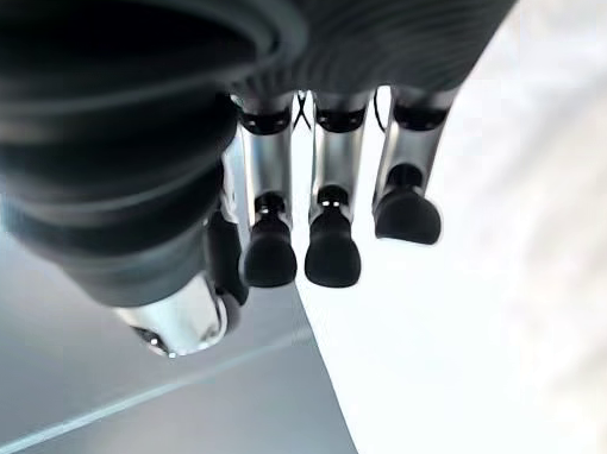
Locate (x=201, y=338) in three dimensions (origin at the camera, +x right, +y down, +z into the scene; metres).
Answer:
(-0.032, 0.035, 0.114)

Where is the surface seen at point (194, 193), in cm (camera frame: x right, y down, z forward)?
(-1.8, -0.6, 6.3)

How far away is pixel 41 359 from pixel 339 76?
45.01 inches

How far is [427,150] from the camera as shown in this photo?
13.0cm

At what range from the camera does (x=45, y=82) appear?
0.135 ft

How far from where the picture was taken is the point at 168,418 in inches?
37.44

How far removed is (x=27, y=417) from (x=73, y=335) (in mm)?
255

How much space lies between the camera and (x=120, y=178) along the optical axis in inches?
1.97

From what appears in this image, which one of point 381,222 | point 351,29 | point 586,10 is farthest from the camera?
point 586,10

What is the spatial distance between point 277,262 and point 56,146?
0.279 ft

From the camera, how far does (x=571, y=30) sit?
16.6cm

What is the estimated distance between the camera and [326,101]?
111 millimetres

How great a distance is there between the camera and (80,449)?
2.988ft

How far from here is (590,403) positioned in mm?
191

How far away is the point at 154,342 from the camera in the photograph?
0.106m

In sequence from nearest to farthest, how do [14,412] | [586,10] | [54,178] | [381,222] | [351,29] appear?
[54,178] → [351,29] → [381,222] → [586,10] → [14,412]

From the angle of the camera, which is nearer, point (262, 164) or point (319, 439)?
point (262, 164)

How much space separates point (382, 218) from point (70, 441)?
116.8 centimetres

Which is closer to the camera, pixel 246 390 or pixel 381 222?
pixel 381 222

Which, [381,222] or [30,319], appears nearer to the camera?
[381,222]

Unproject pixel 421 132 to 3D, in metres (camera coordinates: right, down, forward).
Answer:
(0.037, -0.029, 0.126)

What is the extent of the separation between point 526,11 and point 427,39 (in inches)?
5.03

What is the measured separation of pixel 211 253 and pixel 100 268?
89 mm
